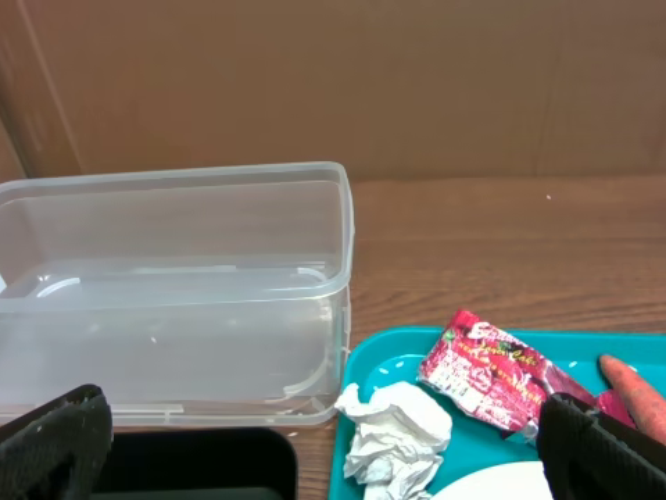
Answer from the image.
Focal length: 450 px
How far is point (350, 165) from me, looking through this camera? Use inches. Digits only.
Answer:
24.4
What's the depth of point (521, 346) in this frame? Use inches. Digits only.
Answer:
11.8
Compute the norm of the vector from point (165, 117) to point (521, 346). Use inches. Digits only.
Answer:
21.1
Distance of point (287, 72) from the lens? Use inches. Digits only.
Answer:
22.3
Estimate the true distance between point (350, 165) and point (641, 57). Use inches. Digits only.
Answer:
14.2
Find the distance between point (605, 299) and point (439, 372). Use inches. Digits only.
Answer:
7.3
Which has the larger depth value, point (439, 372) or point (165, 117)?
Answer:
point (165, 117)
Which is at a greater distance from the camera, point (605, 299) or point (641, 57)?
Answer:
point (641, 57)
